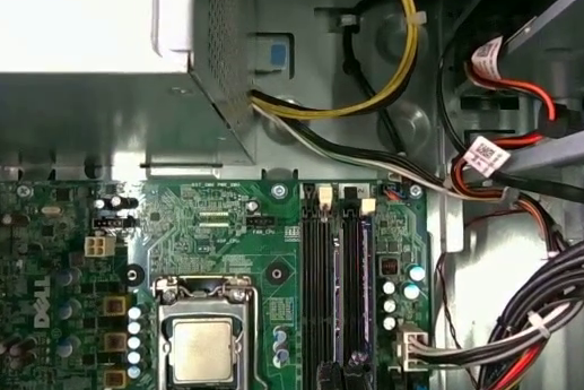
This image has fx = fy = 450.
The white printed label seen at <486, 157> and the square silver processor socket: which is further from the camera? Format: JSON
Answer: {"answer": "square silver processor socket"}
